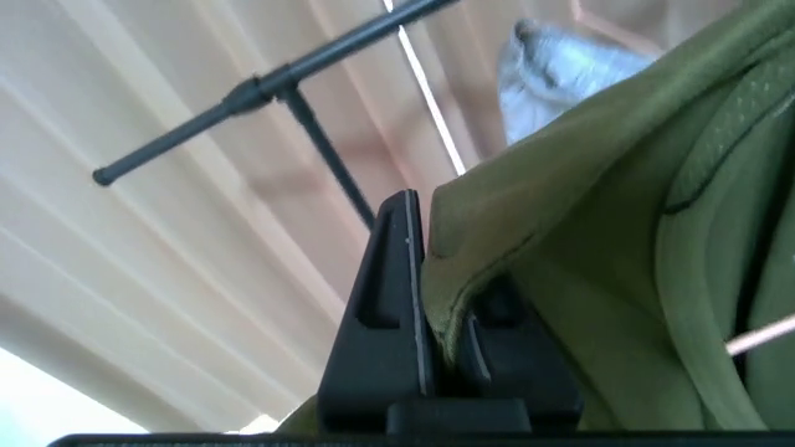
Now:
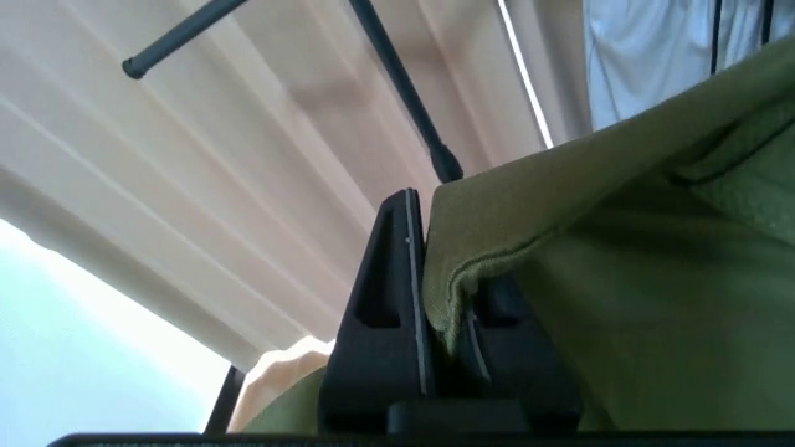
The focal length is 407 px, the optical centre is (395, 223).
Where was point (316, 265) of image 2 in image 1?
[273, 339]
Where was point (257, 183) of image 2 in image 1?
[215, 263]
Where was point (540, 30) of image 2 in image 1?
[469, 131]
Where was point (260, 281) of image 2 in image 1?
[215, 359]
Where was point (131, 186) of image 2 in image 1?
[81, 270]
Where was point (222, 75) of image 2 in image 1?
[184, 167]
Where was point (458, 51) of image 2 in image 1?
[401, 147]
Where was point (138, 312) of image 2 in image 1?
[78, 401]
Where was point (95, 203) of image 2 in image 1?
[38, 288]
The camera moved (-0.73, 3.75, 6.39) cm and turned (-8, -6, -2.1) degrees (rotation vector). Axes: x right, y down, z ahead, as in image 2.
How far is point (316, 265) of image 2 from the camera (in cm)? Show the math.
Match in image 1: (273, 339)
Lens distortion: small
Without the rotation = (273, 339) rotated by (8, 6, 2.1) degrees = (318, 274)
Disparity in y = 274 - 265 = 9 px, too small to triangulate
Depth by eye ≈ 114.6 cm
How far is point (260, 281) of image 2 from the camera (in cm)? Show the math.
Match in image 1: (215, 359)
Lens distortion: small
Without the rotation = (215, 359) rotated by (8, 6, 2.1) degrees = (266, 289)
Disparity in y = 289 - 281 = 8 px, too small to triangulate
Depth by eye ≈ 124.3 cm
